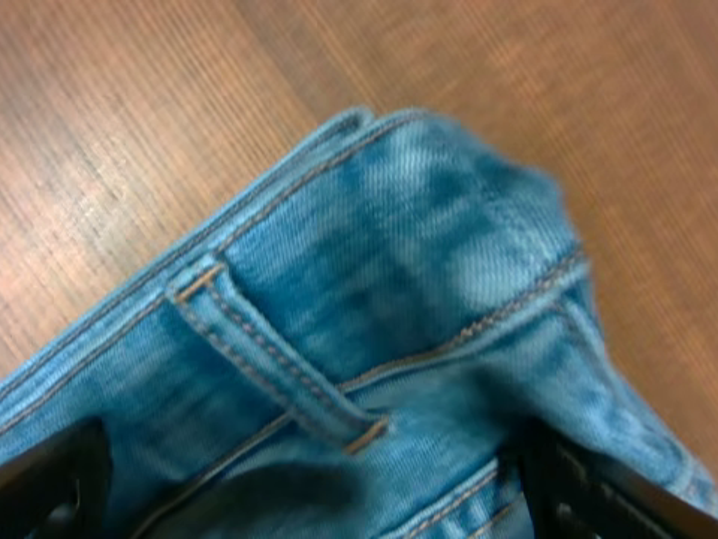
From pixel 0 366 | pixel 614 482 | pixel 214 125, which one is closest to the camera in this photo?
pixel 614 482

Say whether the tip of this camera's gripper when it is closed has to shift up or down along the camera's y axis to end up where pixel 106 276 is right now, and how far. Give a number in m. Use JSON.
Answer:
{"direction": "up", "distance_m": 0.032}

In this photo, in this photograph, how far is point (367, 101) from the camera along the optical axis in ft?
0.454

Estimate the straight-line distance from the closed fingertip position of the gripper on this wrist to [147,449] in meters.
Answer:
0.038

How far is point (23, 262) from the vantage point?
0.100 meters

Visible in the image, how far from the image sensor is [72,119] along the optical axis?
0.350 feet

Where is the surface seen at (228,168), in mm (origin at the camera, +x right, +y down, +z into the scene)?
(-33, -25, 120)

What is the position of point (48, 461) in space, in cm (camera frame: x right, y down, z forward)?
(-4.8, 3.0, 7.1)

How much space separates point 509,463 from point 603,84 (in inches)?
5.41

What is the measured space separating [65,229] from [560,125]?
0.152 m

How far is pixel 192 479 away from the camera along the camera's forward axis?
0.347 feet

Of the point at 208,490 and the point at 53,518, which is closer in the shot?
the point at 53,518

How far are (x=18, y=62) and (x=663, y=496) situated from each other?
145mm

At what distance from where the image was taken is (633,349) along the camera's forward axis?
0.168 meters

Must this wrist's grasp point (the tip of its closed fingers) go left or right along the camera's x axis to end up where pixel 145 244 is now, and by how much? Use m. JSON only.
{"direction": "left", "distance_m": 0.041}

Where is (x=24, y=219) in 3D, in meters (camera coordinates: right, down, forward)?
(-0.074, -0.011, 0.101)

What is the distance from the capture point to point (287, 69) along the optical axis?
130mm

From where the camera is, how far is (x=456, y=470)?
0.355ft

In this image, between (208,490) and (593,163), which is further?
(593,163)

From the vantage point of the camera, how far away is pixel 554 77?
168 millimetres

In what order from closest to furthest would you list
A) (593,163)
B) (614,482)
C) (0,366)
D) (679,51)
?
1. (614,482)
2. (0,366)
3. (593,163)
4. (679,51)

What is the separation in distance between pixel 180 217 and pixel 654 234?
158mm

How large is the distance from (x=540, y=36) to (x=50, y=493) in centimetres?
18.4

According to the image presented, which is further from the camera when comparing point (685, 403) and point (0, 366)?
point (685, 403)

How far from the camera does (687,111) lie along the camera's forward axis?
191 millimetres

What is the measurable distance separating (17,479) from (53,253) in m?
0.055

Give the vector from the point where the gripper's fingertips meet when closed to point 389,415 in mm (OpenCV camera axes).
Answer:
(16, -2, 14)
